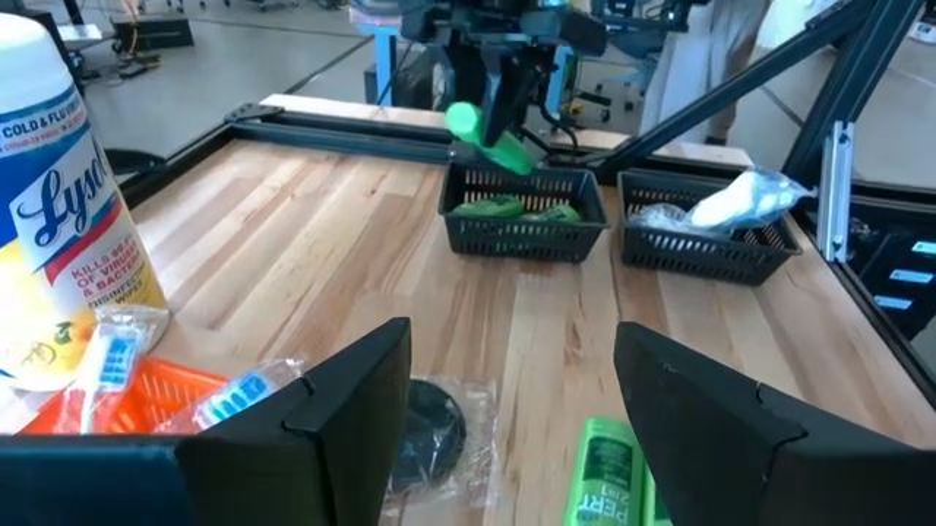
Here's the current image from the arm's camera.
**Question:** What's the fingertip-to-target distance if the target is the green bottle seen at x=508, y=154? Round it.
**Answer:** 31 cm

